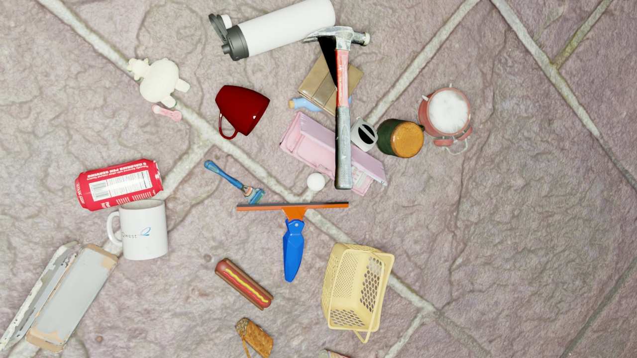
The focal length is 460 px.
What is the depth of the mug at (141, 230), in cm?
88.2
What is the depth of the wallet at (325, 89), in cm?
93.3
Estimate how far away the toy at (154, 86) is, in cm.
85.4
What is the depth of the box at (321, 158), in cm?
96.7
